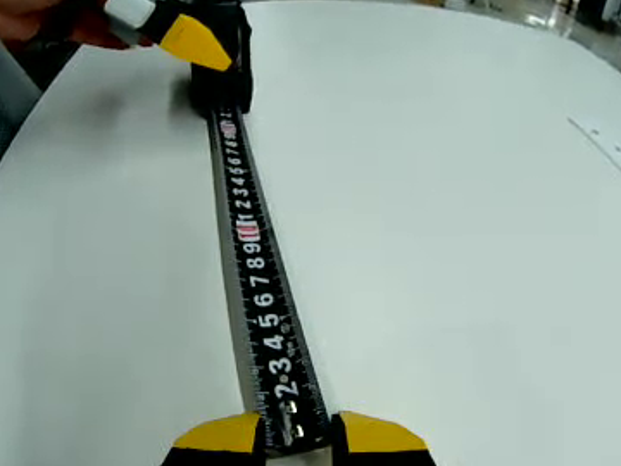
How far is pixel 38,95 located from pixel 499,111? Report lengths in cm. About 50.5 centimetres, straight-line.
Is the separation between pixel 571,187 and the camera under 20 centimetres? no
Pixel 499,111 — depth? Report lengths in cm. It's roughly 30.7 centimetres from the lens.
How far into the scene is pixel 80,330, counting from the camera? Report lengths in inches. I'd estimate 5.7 inches.
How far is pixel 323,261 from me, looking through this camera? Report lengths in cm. Somewhere near 18.0 centimetres.
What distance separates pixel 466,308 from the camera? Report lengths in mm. I'd say 167 millimetres.
